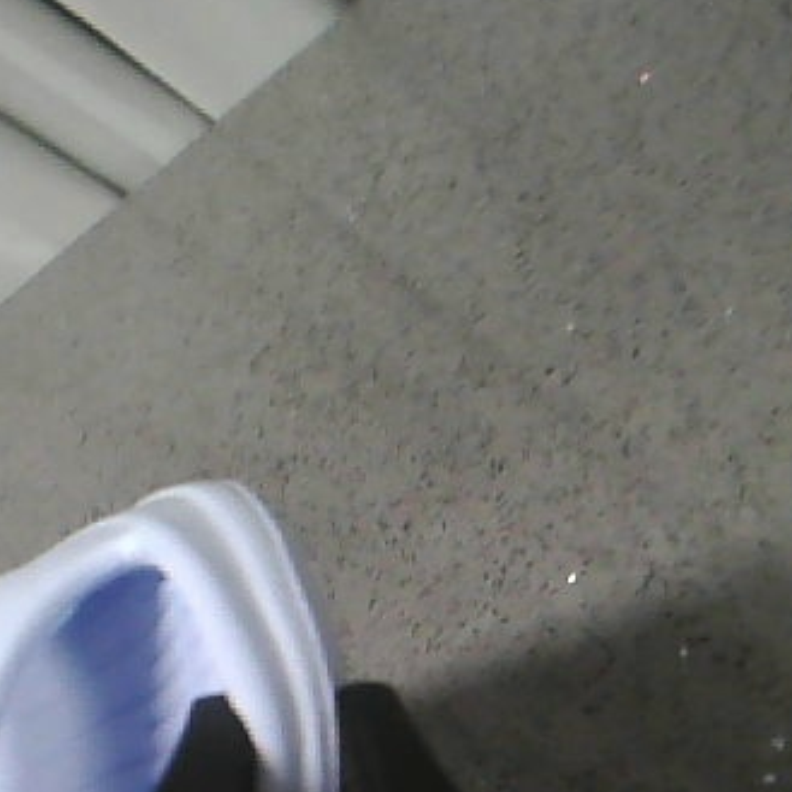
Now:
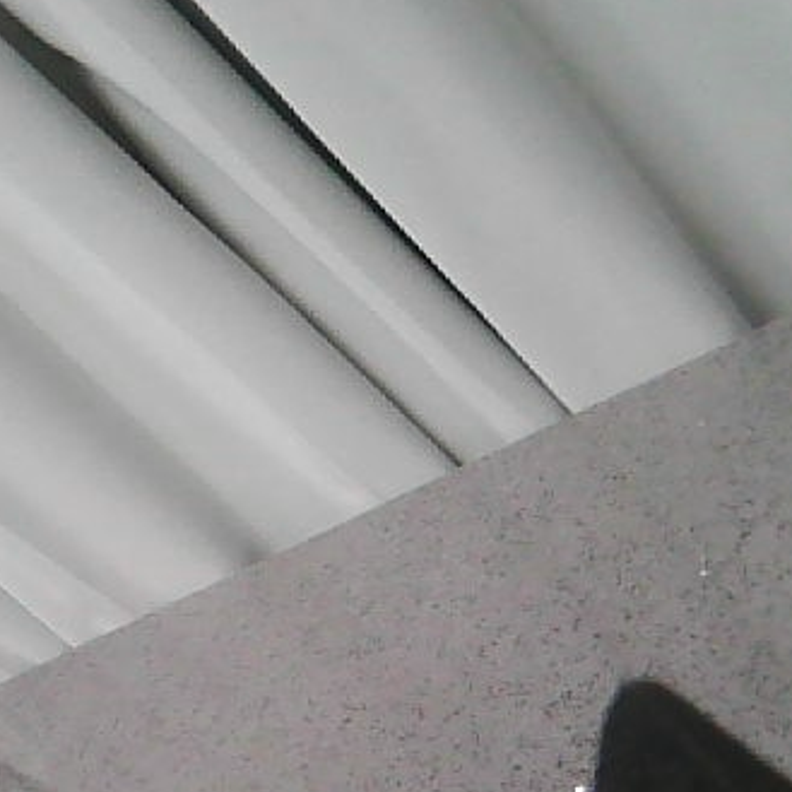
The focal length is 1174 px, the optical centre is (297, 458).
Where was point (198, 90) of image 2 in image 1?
out of view
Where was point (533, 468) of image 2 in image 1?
[192, 177]
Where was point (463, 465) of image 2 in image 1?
[129, 193]
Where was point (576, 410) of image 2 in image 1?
[218, 115]
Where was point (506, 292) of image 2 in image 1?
[127, 8]
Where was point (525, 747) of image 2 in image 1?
[238, 405]
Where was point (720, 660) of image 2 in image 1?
[375, 284]
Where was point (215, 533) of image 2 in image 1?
out of view
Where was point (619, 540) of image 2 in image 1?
[278, 216]
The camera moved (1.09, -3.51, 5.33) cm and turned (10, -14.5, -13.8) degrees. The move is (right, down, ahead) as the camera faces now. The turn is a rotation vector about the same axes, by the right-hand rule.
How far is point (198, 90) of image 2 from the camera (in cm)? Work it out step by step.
In image 1: out of view, so can't triangulate
Depth ≈ 53.3 cm
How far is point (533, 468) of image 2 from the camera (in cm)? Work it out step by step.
In image 1: (192, 177)
Lens distortion: small
Corrected for the turn = (192, 177) rotated by (-10, 14.5, 13.8) degrees = (533, 403)
Parallax in y = 403 - 468 = -65 px
Pixels from centre = 403 - 458 = -55 px
Depth = (focal length * move down - pixels from centre * move ahead) / parallax = (1174 * (-3.51) - (-55) * 5.33) / (-65) = (-4120.74 - (-293.15)) / (-65) = -3827.59 / (-65) = 58.9 cm
